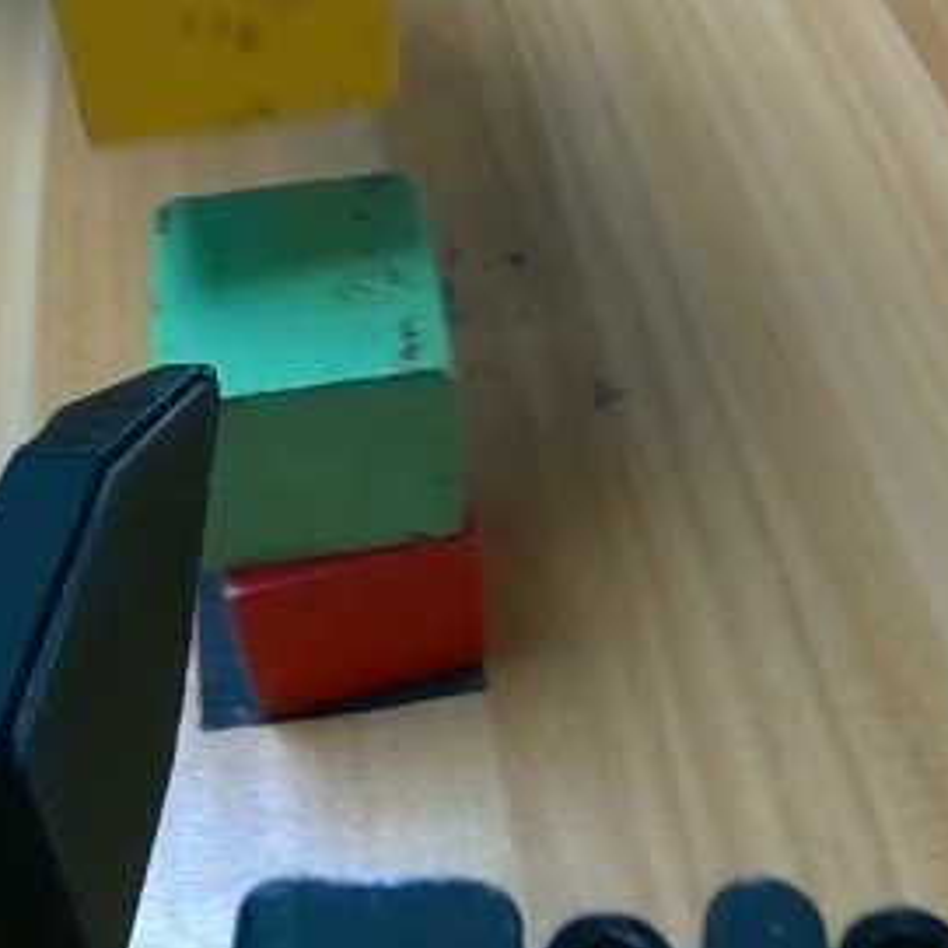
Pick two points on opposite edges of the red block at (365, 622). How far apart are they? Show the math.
Real size ≈ 3.9 cm
Opposite edges: (242, 646), (483, 601)
Size in pixels = √((483 - 242)² + (646 - 601)²) = 245 px
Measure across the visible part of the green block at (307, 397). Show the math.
Real size ≈ 5.5 cm
Opposite edges: (279, 185), (328, 549)
Size in pixels = √((328 - 279)² + (549 - 185)²) = 367 px
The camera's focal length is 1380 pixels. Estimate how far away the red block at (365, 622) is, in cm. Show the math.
Distance = focal length × real size / size in pixels = 1380 × 3.9 / 245 = 22.0 cm
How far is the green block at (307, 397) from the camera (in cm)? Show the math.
Distance = focal length × real size / size in pixels = 1380 × 5.5 / 367 = 20.7 cm
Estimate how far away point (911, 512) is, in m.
0.259
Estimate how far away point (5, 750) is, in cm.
7.8
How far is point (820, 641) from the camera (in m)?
0.241
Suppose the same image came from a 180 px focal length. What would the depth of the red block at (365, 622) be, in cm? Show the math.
Distance = focal length × real size / size in pixels = 180 × 3.9 / 245 = 2.9 cm
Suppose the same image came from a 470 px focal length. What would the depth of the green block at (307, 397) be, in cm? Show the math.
Distance = focal length × real size / size in pixels = 470 × 5.5 / 367 = 7.0 cm
